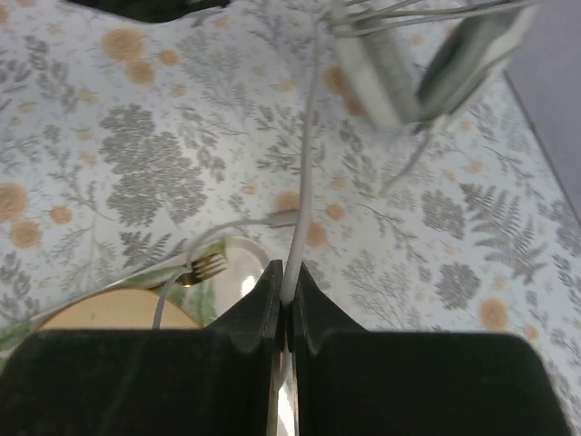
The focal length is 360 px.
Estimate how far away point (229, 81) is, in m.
0.437
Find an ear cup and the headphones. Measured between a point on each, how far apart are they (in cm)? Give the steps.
Ear cup: at (455, 72), depth ≈ 34.4 cm
Headphones: at (477, 52), depth ≈ 32.3 cm
Difference across the image ≈ 1.4 cm
Depth difference = 34.4 - 32.3 = 2.1 cm
Straight-line distance = √(difference across the image² + depth difference²) = √(1.4² + 2.1²) = 2.5 cm
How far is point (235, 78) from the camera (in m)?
0.439
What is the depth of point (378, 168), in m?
0.451
